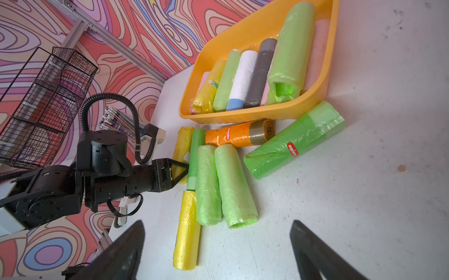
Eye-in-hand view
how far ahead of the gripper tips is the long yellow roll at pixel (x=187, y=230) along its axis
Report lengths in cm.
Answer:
14.3 centimetres from the fingertips.
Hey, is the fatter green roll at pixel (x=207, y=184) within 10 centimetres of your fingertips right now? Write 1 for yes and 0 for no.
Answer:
0
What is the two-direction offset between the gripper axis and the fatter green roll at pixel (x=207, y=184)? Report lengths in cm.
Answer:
It's 2.0 centimetres to the left and 12.2 centimetres down.
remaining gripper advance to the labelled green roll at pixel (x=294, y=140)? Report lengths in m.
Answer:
Approx. 0.148 metres.
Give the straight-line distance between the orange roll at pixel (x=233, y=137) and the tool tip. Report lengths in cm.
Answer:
That's about 23.2 centimetres.
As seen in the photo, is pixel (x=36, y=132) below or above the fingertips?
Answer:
Pixel (x=36, y=132) appears above the fingertips in the photo.
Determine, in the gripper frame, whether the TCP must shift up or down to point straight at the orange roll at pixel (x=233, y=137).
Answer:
To aim directly at the orange roll at pixel (x=233, y=137), the end effector must shift, in its own frame, down.
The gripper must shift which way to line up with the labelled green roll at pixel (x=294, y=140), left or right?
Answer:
I'd say right.
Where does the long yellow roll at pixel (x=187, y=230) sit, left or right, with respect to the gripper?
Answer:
Confirmed: left.
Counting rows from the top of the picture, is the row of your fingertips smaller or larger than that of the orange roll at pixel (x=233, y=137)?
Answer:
The row number is larger for the fingertips.
